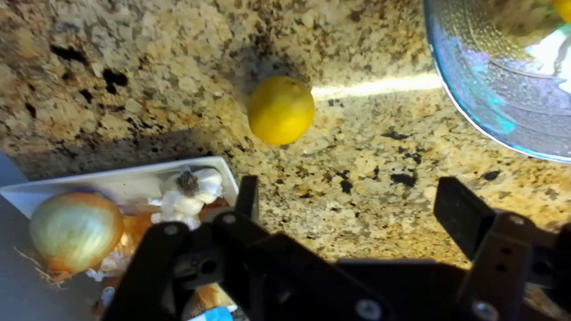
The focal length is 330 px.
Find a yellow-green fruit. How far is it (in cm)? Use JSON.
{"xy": [280, 105], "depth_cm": 26.1}
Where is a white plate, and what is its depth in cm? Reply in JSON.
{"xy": [127, 184], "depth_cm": 38.2}
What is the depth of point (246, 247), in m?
0.096
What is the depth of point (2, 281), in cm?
63.5
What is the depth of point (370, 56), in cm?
28.3
